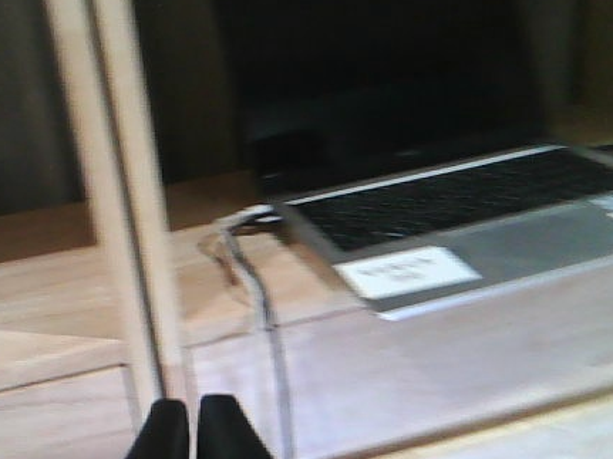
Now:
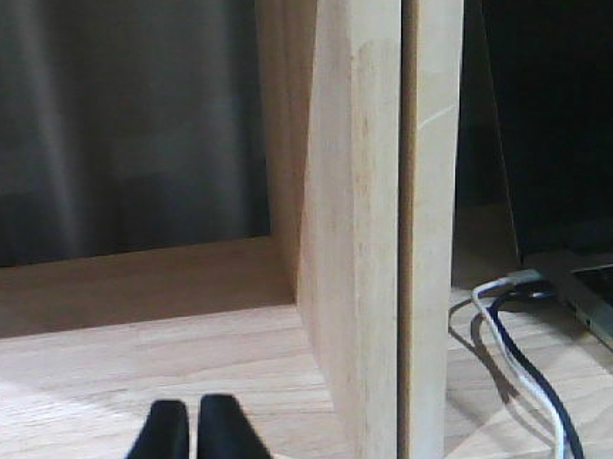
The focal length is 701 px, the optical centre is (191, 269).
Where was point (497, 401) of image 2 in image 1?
[225, 289]
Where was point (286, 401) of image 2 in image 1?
[79, 305]
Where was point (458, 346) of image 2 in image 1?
[205, 259]
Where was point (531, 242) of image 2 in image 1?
[269, 187]
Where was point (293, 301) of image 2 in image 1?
[96, 243]
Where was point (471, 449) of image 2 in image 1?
[204, 320]
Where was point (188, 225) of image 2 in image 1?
[20, 199]
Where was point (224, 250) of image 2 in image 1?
[46, 214]
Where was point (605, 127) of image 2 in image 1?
[315, 99]
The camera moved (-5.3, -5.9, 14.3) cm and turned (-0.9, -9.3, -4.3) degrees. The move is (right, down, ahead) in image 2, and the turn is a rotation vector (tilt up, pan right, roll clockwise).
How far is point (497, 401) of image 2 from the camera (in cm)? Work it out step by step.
Match in image 1: (225, 289)
Lens distortion: small
Without the rotation = (225, 289) rotated by (0.9, 9.3, 4.3) degrees = (340, 285)
Disparity in x = 340 − 497 = -157 px
Pixels from centre = 340 − 191 = 149 px
Depth = (focal length × move right − pixels from centre × move ahead) ÷ disparity = (701 × (-5.3) − 149 × 14.3) ÷ (-157) = (-3715.3 − 2130.7) ÷ (-157) = -5846 ÷ (-157) = 37.2 cm
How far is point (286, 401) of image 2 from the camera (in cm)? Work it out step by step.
Match in image 1: (79, 305)
Lens distortion: small
Without the rotation = (79, 305) rotated by (0.9, 9.3, 4.3) degrees = (192, 289)
Disparity in y = 289 − 401 = -112 px
Pixels from centre = 289 − 269 = 20 px
Depth = (focal length × move down − pixels from centre × move ahead) ÷ disparity = (701 × (-5.9) − 20 × 14.3) ÷ (-112) = (-4135.9 − 286) ÷ (-112) = -4421.9 ÷ (-112) = 39.5 cm
